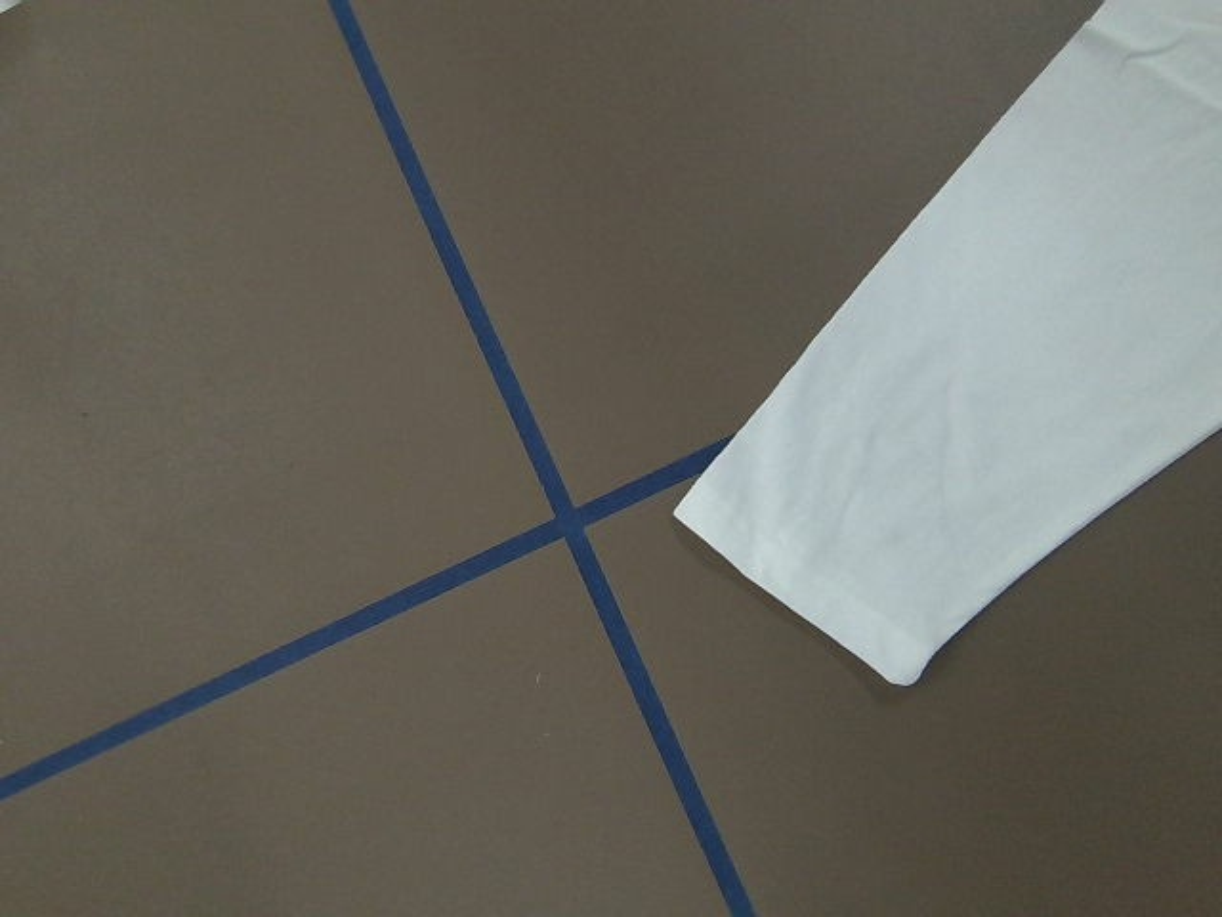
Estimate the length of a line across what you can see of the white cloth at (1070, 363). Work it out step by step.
True span ≈ 15.4 cm
Edge pixels: (912, 226), (1178, 456)
Span in the image = sqrt((1178 - 912)^2 + (456 - 226)^2) = 352 px
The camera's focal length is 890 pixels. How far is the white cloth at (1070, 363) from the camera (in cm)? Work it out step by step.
Distance = focal length * true span / span in the image = 890 * 15.4 / 352 = 38.9 cm
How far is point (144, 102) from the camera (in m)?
0.476
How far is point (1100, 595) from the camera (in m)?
0.384
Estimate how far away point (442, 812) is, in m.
0.409
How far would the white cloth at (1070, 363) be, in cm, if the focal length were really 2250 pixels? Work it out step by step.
Distance = focal length * true span / span in the image = 2250 * 15.4 / 352 = 98.4 cm
